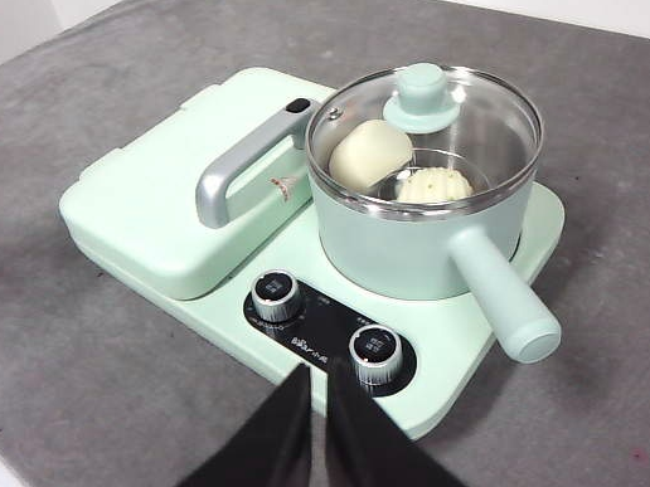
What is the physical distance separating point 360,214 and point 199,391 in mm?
189

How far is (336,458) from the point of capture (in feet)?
0.34

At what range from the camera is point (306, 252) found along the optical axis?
17.38 inches

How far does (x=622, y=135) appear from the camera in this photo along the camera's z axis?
57.9 centimetres

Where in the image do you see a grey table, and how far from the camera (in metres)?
(56,324), 0.490 metres

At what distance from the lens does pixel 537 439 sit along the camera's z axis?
1.241 ft

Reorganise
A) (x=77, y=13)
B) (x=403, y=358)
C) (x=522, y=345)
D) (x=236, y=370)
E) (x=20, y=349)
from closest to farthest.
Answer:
1. (x=522, y=345)
2. (x=403, y=358)
3. (x=236, y=370)
4. (x=20, y=349)
5. (x=77, y=13)

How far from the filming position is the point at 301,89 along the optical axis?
0.53 metres

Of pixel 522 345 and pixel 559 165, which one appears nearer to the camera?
pixel 522 345

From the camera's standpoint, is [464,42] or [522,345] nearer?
[522,345]

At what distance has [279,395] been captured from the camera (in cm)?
10.4

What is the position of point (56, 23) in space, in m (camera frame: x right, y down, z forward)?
(-0.720, -0.591, 1.519)

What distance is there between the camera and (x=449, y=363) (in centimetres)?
36.2

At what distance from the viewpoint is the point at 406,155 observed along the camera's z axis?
419 millimetres

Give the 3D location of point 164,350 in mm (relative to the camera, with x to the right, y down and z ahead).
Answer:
(-130, 87, 459)

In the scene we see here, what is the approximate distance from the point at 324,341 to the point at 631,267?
0.27 m

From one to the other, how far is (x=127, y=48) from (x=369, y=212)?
2.092 ft

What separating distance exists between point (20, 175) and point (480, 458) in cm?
56.8
